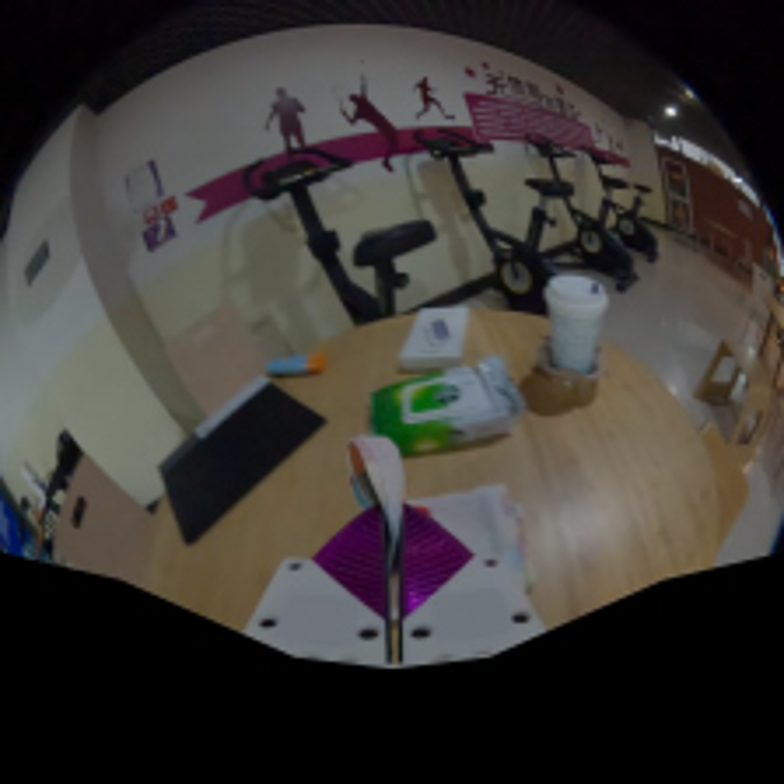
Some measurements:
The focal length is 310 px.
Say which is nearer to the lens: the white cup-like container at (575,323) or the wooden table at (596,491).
The wooden table.
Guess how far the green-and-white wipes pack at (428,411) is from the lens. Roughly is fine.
Roughly 0.41 m.
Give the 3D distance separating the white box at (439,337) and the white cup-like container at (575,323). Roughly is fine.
Roughly 0.27 m.
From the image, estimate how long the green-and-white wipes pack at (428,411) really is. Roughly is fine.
Roughly 0.20 m.
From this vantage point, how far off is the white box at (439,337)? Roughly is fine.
Roughly 0.57 m.
